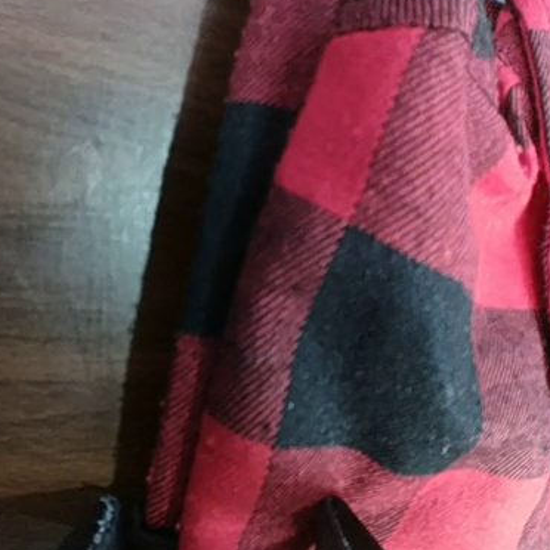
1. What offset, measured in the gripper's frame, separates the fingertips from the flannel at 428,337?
Move the gripper 3.0 cm to the right, 4.9 cm up and 0.5 cm back.
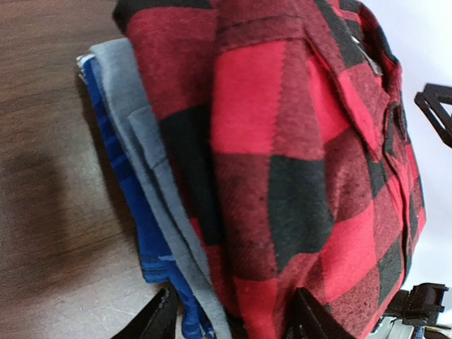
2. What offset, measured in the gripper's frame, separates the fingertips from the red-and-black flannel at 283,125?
Move the gripper 1.3 cm to the right, 7.4 cm up and 0.2 cm back.
